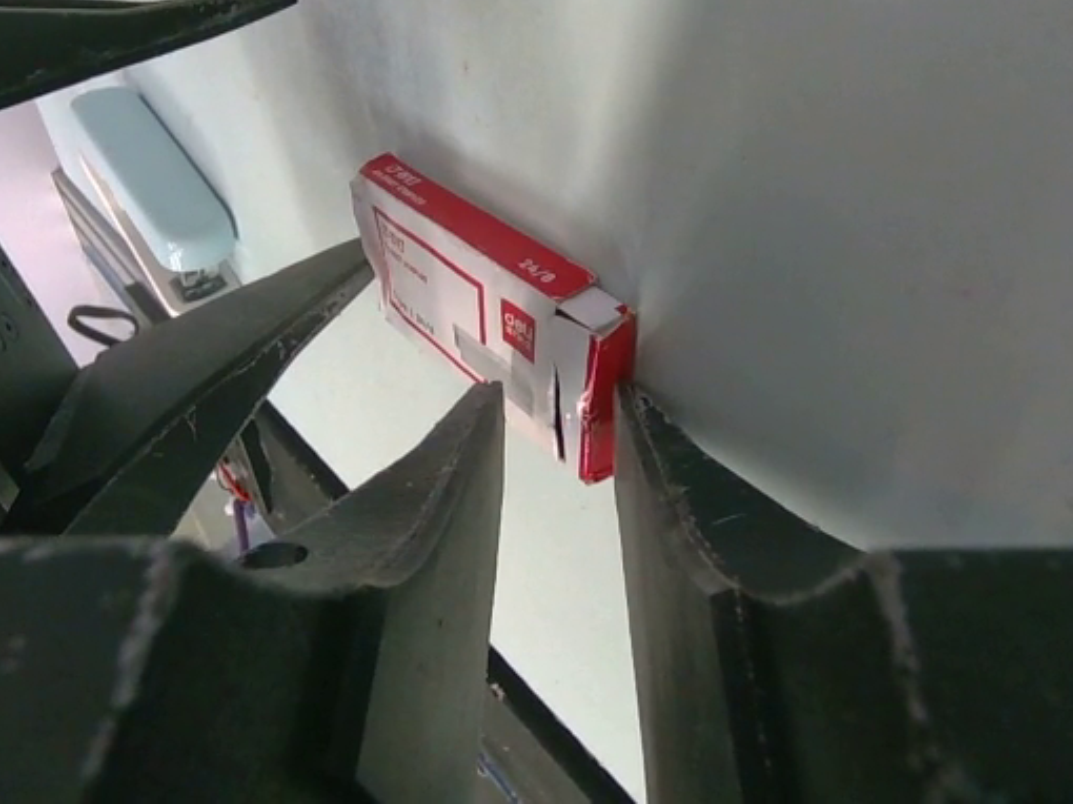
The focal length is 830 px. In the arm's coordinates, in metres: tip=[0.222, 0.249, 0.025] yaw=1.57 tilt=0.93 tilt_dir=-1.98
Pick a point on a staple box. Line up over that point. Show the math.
Staple box: at (487, 297)
Going straight down, the gripper lands at: (558, 395)
Offset right in the image ≈ -0.018 m
Offset up in the image ≈ 0.014 m
Image right, in the arm's axes = (cos(yaw), sin(yaw)) = (cos(1.57), sin(1.57)) = (0.001, 1.000)
Image up, in the arm's axes = (-sin(yaw), cos(yaw)) = (-1.000, 0.001)
Move = offset right × image right + offset up × image up = -0.018 × (0.001, 1.000) + 0.014 × (-1.000, 0.001) = (-0.014, -0.018) m
Target = tip + move = (0.222, 0.249) + (-0.014, -0.018) = (0.208, 0.231) m
Length of the move = √((-0.014)² + (-0.018)²) = 0.023 m
Lined up already (within 0.02 m)? 0.023 ≥ 0.02, so no
